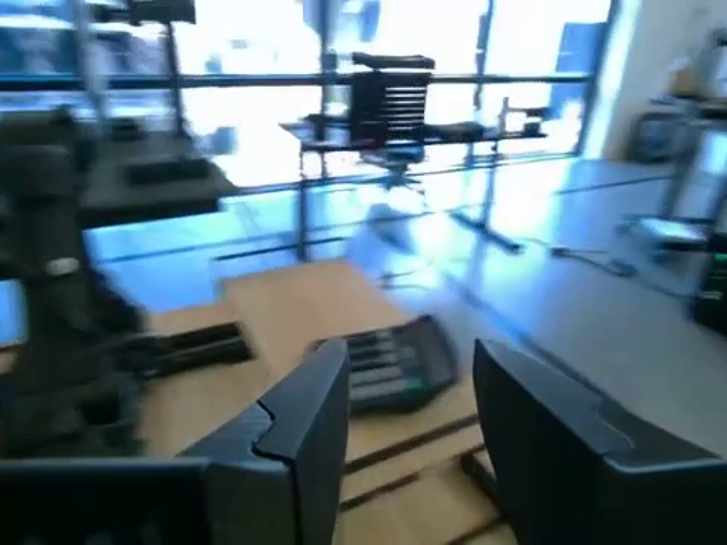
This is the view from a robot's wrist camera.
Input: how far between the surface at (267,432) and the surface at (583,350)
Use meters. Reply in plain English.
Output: 2.49 meters or so.
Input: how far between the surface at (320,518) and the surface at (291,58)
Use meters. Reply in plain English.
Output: 3.67 meters or so.
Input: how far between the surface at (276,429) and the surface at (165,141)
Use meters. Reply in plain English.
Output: 1.34 meters or so.
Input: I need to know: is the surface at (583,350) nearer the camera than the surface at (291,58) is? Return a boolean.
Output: true
